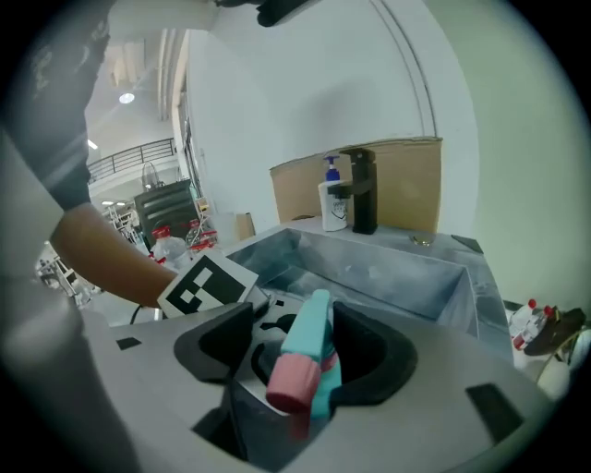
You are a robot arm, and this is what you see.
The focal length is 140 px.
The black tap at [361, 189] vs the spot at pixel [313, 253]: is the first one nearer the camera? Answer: yes
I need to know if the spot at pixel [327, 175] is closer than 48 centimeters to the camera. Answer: yes
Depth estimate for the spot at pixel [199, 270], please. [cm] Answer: 11.2 centimeters
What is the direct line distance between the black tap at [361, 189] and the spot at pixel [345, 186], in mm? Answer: 48 millimeters
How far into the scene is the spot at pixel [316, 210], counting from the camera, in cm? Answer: 51.4 centimeters
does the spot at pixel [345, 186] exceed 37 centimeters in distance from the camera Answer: no
